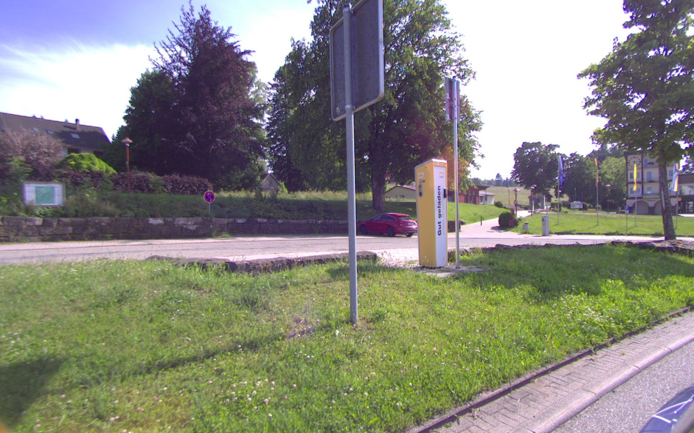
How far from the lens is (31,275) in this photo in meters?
5.58

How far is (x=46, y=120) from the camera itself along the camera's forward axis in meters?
67.3

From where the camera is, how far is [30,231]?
47.6ft

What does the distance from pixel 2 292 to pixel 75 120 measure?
263 ft

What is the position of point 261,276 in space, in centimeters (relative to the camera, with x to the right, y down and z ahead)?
(-114, 77, 529)

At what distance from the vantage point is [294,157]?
107 ft

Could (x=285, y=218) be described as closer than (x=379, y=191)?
Yes

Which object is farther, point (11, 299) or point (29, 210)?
point (29, 210)

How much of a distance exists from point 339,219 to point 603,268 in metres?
20.8

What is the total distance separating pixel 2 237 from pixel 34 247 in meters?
1.76

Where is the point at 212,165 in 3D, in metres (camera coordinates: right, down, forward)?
(-17.63, -6.46, 52.46)

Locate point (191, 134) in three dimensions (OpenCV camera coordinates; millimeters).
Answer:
(-19315, -9801, 49655)

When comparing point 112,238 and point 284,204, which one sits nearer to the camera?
point 112,238

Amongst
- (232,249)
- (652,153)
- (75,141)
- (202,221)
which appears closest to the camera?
(232,249)

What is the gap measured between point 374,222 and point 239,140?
1381 inches

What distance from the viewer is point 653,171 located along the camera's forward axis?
78.9 metres

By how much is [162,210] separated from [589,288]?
18.3m

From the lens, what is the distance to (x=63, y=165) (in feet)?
94.4

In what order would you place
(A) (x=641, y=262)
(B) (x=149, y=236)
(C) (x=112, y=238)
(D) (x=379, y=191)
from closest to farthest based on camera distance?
(A) (x=641, y=262) → (C) (x=112, y=238) → (B) (x=149, y=236) → (D) (x=379, y=191)

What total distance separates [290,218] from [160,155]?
29.1 metres

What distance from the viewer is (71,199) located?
15892mm

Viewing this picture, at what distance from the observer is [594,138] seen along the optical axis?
52.1 feet

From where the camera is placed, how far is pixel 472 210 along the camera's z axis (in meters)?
51.9
